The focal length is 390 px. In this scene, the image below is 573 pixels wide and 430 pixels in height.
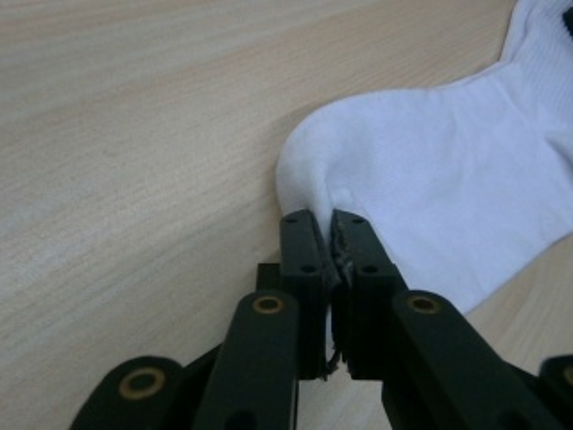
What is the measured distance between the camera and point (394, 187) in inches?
5.20

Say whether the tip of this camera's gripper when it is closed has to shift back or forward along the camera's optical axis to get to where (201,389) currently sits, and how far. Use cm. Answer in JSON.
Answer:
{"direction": "back", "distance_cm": 5.1}

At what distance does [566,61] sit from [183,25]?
22.6 cm

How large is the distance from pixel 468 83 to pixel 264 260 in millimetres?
143

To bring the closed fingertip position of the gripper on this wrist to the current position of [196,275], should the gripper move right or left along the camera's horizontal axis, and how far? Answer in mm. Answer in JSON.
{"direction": "left", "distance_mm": 35}

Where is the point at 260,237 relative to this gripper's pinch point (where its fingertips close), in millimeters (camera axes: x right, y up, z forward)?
(-18, 1, 3)

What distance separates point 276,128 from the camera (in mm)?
134

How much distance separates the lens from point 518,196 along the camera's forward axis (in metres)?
0.171

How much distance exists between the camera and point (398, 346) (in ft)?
0.211

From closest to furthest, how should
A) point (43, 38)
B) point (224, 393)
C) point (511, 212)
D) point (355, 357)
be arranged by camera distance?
1. point (224, 393)
2. point (355, 357)
3. point (43, 38)
4. point (511, 212)

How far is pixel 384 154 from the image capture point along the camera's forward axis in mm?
133

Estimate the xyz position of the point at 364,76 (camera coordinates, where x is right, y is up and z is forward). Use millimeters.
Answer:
(33, 58, 163)

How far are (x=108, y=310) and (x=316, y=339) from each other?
51 mm

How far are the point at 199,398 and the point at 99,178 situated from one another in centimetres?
6.7

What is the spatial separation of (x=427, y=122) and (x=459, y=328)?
11.3 cm

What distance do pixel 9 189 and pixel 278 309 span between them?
0.241ft

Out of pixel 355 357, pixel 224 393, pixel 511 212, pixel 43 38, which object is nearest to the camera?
pixel 224 393

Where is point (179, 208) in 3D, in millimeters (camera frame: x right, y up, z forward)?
(-30, 2, 110)

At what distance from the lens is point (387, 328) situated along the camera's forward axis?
71 millimetres

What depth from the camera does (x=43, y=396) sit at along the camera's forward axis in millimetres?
83

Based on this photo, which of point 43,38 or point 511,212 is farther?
point 511,212

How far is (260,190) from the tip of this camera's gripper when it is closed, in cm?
2.4

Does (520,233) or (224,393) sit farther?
(520,233)

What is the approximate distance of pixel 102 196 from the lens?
102mm

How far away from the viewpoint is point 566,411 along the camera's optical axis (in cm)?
5.0

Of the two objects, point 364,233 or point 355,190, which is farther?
point 355,190

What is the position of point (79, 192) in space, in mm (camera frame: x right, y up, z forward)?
(-53, 6, 100)
